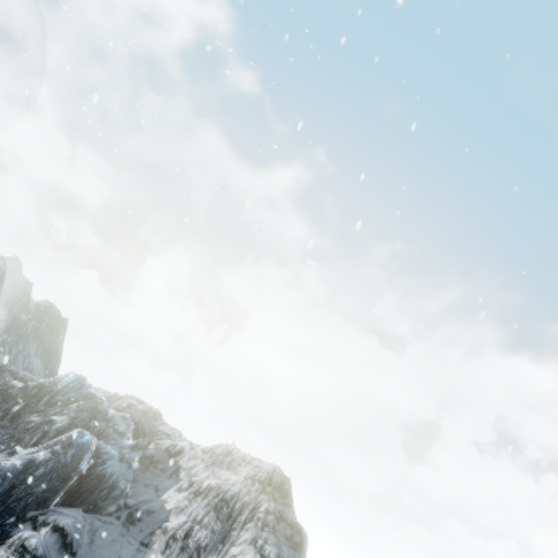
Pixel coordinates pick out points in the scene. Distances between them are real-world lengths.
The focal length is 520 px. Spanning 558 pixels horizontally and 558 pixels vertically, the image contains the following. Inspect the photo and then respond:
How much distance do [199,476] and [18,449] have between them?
5.00 metres

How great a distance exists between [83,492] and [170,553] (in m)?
2.56

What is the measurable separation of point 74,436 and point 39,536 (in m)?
3.02

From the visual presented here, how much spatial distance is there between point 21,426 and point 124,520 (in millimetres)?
3942

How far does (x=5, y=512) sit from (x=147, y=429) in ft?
25.1

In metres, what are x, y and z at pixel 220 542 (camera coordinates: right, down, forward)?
(-1.43, 6.33, 11.58)

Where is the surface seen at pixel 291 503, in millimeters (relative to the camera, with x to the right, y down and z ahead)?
(277, 6197, 13557)

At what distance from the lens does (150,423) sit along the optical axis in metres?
18.1

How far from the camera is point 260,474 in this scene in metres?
13.7

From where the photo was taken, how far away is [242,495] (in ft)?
42.3

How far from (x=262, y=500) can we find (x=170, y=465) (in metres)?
3.75

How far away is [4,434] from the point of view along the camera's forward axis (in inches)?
490

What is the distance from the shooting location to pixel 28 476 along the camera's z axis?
35.0 feet

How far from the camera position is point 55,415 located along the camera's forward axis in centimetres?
1374

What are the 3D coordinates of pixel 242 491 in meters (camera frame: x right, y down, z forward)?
(-1.01, 5.67, 13.07)

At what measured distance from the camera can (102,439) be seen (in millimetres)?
13919

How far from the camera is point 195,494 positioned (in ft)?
41.9

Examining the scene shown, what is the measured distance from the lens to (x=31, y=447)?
12244 millimetres
